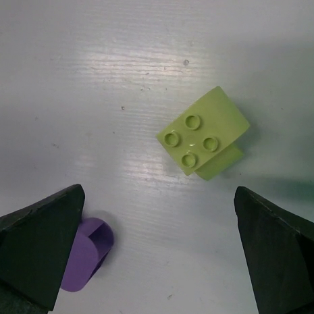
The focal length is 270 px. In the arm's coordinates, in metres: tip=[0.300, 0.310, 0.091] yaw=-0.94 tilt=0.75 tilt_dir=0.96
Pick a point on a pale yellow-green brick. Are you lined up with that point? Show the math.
Pale yellow-green brick: pixel (204, 142)
Going straight down, the gripper lands at: (186, 168)
Offset right in the image ≈ 0.022 m
Offset up in the image ≈ 0.027 m
Image right, in the arm's axes = (cos(yaw), sin(yaw)) = (cos(-0.94), sin(-0.94)) = (0.590, -0.808)
Image up, in the arm's axes = (-sin(yaw), cos(yaw)) = (0.808, 0.590)
Move = offset right × image right + offset up × image up = 0.022 × (0.590, -0.808) + 0.027 × (0.808, 0.590) = (0.035, -0.002) m
Target = tip + move = (0.300, 0.310) + (0.035, -0.002) = (0.335, 0.308) m
Distance to move = √(0.035² + (-0.002)²) = 0.035 m
Lined up (within 0.02 m)? 0.035 ≥ 0.02, so no
